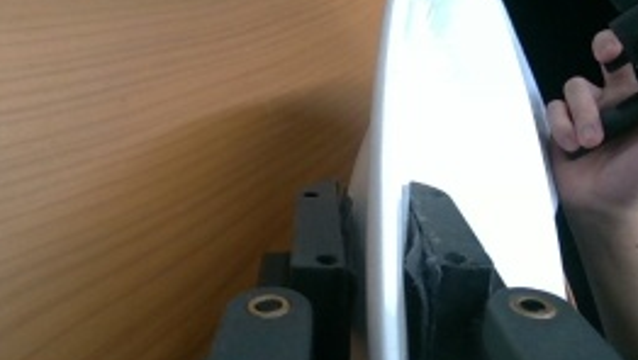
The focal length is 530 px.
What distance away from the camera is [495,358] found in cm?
6.7

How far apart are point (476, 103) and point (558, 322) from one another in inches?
6.29

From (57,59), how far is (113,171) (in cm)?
2.5

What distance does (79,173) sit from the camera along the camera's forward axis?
103 mm

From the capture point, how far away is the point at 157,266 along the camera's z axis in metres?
0.110

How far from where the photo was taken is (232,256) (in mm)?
129

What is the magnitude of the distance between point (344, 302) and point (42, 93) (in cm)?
7.1

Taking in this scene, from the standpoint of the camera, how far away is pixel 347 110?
0.646 feet

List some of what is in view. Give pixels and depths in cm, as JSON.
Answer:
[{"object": "plate", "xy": [456, 147], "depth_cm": 21.1}]

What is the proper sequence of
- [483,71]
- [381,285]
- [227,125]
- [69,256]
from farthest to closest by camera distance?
1. [483,71]
2. [227,125]
3. [69,256]
4. [381,285]

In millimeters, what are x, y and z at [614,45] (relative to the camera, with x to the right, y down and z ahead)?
(225, -102, 410)

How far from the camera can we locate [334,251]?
84 mm

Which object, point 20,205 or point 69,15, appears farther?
point 69,15

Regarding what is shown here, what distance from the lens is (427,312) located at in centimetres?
7.9

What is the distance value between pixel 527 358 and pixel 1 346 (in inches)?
3.09

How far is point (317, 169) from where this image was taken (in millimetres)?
170

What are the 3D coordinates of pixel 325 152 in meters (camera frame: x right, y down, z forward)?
(0.002, -0.009, 0.176)

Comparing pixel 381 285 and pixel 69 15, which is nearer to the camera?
pixel 381 285
